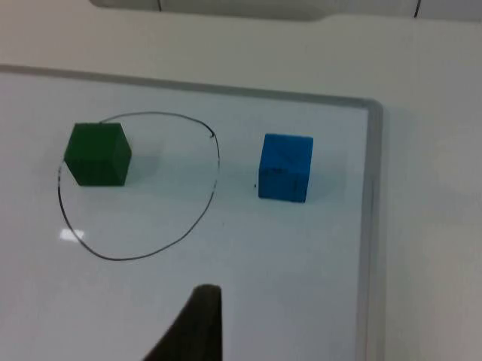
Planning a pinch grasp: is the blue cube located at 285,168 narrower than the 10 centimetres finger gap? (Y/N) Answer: Y.
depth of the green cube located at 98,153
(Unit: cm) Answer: 45.5 centimetres.
